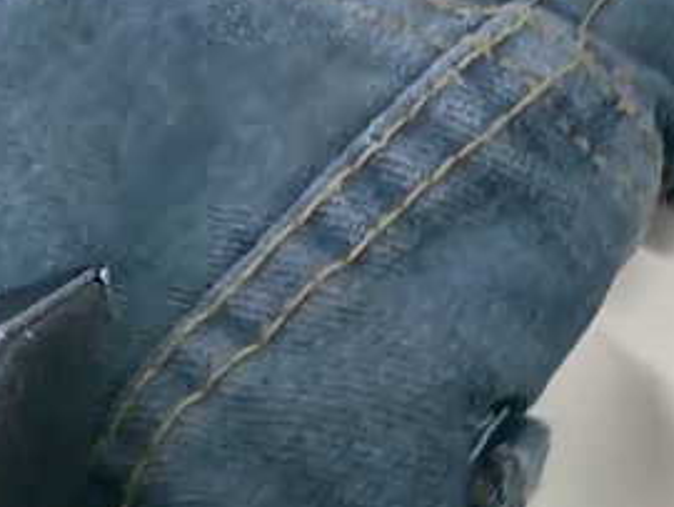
nearer of point (572, 478) and point (428, 395): Point (428, 395)
point (113, 290) camera distance: 0.102m
point (617, 201) distance from lens: 0.115m
direct distance point (161, 123)–point (275, 248): 0.020m
measured depth of point (290, 328): 0.099m
point (161, 123) depth value: 0.109m
